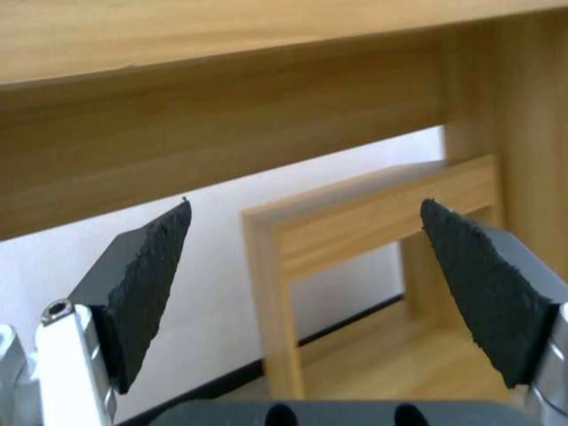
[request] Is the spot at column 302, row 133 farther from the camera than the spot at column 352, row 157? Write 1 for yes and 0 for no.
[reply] 0
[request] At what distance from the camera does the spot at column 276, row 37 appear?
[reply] 35.2 cm.
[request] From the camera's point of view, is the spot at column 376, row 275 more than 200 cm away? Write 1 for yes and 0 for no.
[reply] 0
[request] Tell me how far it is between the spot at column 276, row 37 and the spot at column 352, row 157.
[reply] 79.3 cm.
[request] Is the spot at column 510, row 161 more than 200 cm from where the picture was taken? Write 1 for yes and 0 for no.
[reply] 0
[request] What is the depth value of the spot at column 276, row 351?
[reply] 67.7 cm.
